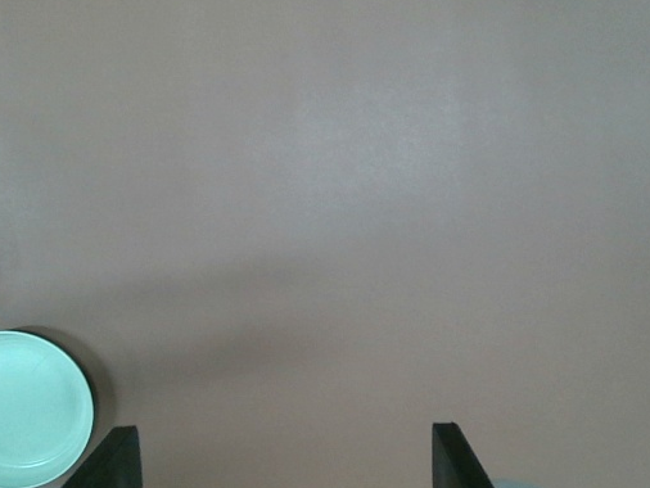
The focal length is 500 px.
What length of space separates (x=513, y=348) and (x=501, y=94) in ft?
1.037

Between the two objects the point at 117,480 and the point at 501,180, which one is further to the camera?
the point at 501,180

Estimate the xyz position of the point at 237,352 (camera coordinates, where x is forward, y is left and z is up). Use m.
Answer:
(0.613, 0.109, -0.134)

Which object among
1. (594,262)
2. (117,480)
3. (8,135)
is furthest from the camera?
(594,262)

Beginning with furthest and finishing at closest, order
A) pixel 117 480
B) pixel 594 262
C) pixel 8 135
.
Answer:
pixel 594 262 → pixel 8 135 → pixel 117 480

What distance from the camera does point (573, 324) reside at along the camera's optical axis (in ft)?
2.068

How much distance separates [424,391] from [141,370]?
354 mm

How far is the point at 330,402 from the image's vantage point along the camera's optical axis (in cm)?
62.4

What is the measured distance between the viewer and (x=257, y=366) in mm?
615

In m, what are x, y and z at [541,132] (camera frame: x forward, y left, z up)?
(0.609, -0.264, 0.136)

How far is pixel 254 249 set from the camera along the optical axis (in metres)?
0.604

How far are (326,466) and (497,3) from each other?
60.9 cm

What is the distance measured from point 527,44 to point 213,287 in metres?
0.479

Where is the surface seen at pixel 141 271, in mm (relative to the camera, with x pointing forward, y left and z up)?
(599, 222, -34)

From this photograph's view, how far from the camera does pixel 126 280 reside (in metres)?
0.599

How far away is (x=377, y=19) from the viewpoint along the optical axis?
1.932 ft

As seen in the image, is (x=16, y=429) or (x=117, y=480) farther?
(x=16, y=429)

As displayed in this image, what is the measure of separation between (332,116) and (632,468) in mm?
602

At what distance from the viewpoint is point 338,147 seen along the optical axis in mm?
599

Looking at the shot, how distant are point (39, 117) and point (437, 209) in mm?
487

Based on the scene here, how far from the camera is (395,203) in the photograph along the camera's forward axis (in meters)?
0.607

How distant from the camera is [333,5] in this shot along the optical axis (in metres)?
0.585

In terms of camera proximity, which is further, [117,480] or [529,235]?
[529,235]
